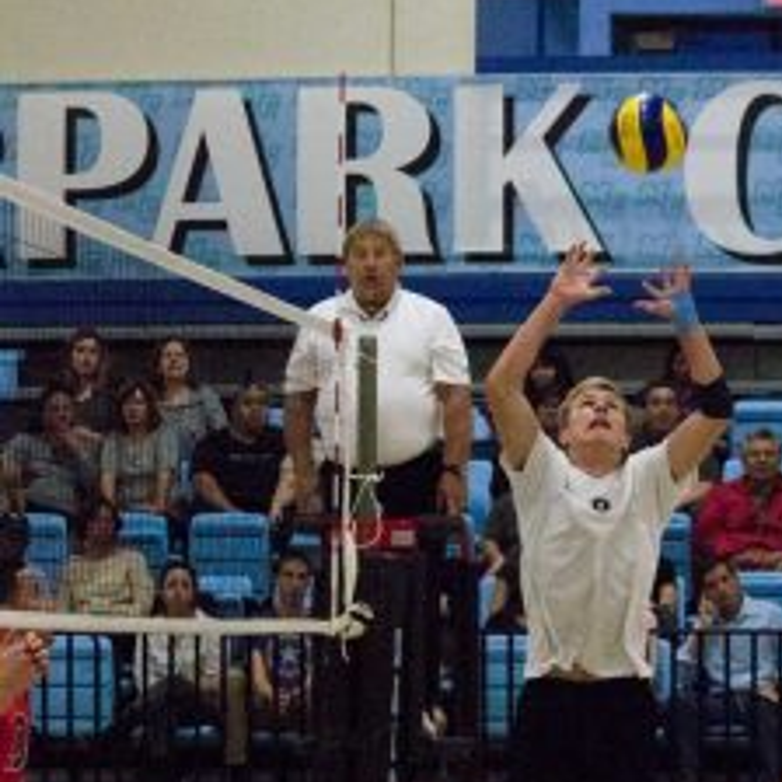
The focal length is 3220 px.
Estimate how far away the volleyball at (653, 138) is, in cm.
1156.2
